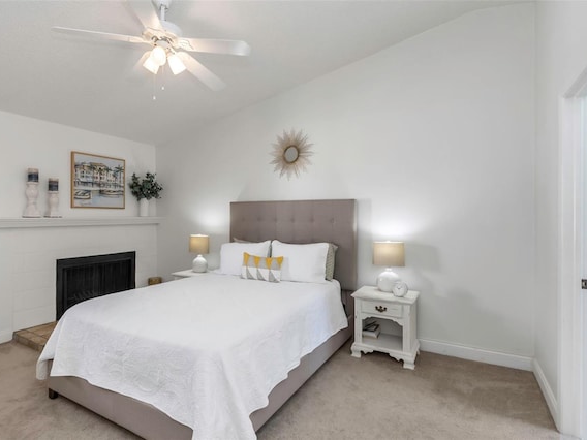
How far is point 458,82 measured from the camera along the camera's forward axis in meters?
2.91

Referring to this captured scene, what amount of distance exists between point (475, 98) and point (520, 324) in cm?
203

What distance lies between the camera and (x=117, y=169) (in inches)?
174

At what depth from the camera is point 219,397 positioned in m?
1.53

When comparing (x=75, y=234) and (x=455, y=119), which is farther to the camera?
(x=75, y=234)

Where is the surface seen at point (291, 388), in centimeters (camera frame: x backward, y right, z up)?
(-217, -1, -117)

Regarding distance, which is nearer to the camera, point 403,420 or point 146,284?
point 403,420

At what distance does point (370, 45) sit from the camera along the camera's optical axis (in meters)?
3.16

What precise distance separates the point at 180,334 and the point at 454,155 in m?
2.72

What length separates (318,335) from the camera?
254 cm

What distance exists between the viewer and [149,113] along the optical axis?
3.86 meters

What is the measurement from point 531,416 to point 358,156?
2.54 metres

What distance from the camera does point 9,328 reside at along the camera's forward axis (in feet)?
11.0

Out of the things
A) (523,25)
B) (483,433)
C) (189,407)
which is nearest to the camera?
(189,407)

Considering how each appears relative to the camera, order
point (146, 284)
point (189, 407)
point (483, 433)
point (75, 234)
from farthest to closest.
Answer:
point (146, 284)
point (75, 234)
point (483, 433)
point (189, 407)

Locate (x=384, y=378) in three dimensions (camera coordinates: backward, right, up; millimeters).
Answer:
(-2538, 742, -1285)

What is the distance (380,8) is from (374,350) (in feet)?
9.79

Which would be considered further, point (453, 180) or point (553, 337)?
point (453, 180)

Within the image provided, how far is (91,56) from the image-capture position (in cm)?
267

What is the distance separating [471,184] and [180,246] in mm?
3875

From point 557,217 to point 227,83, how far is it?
3.17m

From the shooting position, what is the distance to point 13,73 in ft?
8.96

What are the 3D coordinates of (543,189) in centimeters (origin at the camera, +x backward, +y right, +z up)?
(-236, 190, 23)
